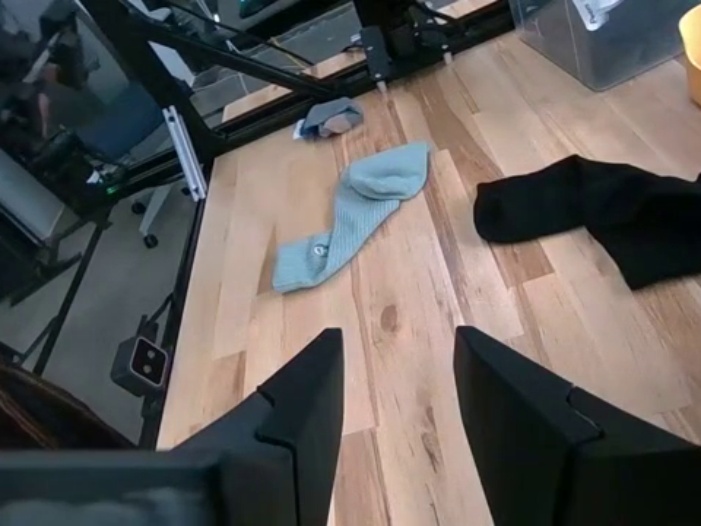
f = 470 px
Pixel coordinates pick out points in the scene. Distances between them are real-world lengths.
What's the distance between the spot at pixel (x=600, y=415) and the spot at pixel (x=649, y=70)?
0.60 metres
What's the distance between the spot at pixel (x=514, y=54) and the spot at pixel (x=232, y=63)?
0.41 metres
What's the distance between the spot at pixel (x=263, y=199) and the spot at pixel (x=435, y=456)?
0.44 metres
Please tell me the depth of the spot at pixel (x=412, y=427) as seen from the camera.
0.37 metres
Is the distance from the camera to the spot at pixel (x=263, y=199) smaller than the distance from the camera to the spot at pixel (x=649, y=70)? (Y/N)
N
